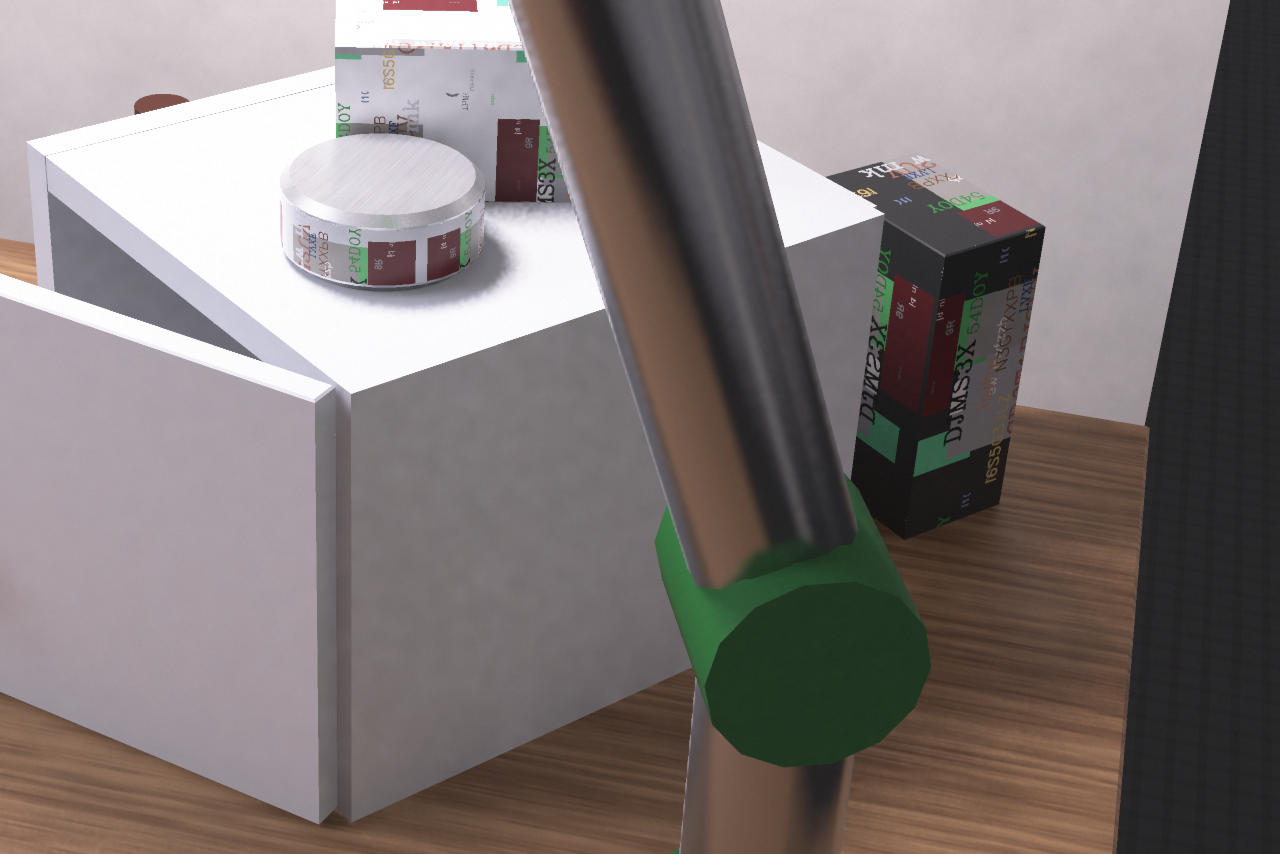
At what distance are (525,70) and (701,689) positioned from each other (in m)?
0.32

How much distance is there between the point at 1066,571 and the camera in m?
1.22

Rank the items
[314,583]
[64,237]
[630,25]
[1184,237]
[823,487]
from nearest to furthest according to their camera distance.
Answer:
[630,25] < [823,487] < [314,583] < [64,237] < [1184,237]

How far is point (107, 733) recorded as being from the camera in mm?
1060

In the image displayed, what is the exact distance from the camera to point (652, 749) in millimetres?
1081

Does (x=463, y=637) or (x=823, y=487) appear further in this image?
(x=463, y=637)

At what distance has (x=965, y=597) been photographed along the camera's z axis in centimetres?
119.6

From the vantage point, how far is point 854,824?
104.6 cm

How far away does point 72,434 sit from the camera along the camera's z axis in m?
0.98

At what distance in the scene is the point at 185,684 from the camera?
1020 millimetres

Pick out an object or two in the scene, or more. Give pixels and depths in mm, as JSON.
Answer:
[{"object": "can", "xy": [382, 212], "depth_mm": 970}]

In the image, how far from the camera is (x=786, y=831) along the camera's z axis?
87.7 centimetres

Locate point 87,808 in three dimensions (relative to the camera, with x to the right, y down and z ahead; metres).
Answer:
(-0.234, 0.162, 1.024)

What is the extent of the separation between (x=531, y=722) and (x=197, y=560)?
0.18 meters

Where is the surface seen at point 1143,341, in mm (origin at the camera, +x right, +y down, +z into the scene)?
(330, -56, 1580)

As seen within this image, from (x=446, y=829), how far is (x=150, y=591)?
6.33 inches

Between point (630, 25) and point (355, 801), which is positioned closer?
point (630, 25)

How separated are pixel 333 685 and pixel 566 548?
0.12 meters
